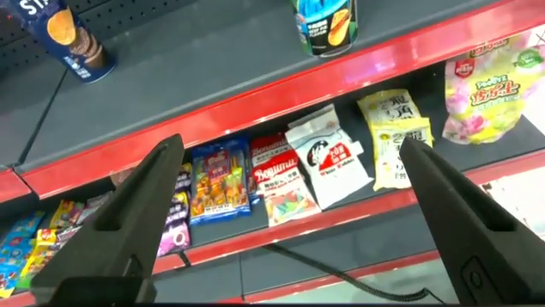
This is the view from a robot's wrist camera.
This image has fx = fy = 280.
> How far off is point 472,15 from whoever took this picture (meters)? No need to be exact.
0.29
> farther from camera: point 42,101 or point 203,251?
point 203,251
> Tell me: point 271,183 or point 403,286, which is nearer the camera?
point 271,183
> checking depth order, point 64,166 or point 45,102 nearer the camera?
point 64,166
